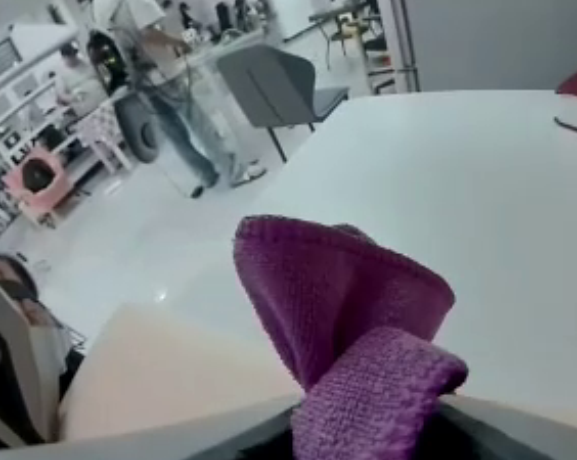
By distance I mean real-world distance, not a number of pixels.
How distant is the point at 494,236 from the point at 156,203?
289.3 centimetres

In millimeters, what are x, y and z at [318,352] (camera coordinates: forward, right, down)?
(84, 7, 35)

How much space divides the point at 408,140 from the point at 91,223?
3.604 m

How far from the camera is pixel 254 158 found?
2507mm

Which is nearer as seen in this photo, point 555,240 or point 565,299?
point 565,299

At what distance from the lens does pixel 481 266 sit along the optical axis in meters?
0.204

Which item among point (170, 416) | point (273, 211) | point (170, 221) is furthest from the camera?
point (170, 221)

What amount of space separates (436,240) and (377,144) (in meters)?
0.196

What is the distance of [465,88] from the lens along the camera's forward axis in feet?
2.321

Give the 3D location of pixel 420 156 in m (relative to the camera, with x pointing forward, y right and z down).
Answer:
(0.337, 0.153, -0.090)

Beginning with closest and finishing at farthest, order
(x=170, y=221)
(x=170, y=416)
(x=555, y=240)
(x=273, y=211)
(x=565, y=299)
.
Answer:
(x=565, y=299) → (x=555, y=240) → (x=170, y=416) → (x=273, y=211) → (x=170, y=221)

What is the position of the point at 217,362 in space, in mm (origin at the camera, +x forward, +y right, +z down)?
(245, -61, 107)

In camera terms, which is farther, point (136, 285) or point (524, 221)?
point (136, 285)

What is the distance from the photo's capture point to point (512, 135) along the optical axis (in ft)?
0.969

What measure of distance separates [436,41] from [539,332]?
0.790 metres

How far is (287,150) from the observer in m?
2.333

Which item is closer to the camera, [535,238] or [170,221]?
[535,238]

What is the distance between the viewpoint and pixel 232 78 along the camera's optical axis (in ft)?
4.634

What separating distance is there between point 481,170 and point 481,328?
0.598 feet

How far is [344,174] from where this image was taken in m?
0.370

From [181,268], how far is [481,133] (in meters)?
1.872

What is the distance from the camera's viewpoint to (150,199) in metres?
2.881

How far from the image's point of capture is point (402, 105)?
454 millimetres
